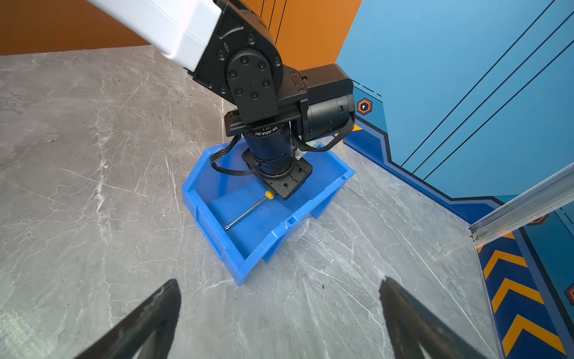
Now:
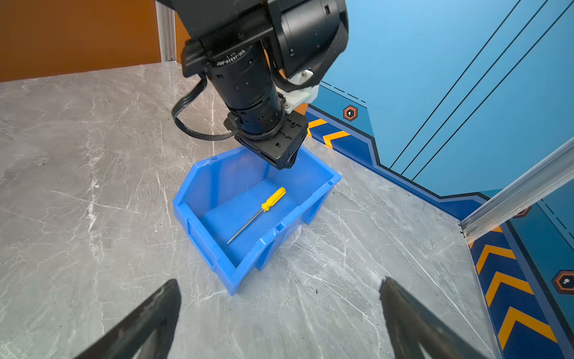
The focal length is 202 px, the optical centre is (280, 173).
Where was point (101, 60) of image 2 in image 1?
[111, 38]
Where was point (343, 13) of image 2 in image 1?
moved
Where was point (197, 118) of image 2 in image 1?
[206, 103]
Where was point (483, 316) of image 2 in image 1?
[489, 322]
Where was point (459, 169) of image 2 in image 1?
[474, 171]
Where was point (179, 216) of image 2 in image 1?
[187, 202]
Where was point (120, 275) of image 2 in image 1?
[128, 257]
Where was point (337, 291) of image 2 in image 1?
[343, 287]
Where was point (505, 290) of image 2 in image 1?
[513, 297]
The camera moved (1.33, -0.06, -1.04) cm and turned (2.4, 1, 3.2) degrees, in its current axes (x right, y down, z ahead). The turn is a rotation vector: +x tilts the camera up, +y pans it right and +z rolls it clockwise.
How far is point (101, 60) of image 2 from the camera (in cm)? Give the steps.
Match in image 1: (111, 38)
Lens distortion: small, but non-square pixels can throw off triangulation
Estimated depth ~ 65.7 cm
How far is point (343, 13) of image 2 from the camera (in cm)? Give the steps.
Match in image 1: it moved, so can't triangulate
Estimated depth ~ 16.0 cm
